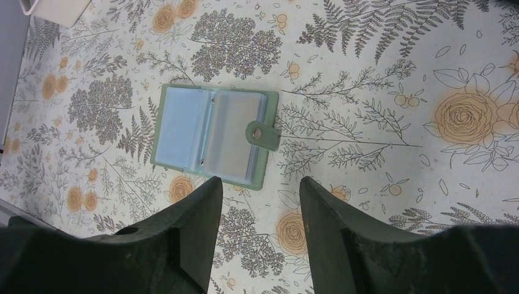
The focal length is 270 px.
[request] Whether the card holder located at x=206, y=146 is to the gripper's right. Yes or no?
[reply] No
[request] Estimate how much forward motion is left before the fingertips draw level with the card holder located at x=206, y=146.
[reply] Approximately 0.112 m
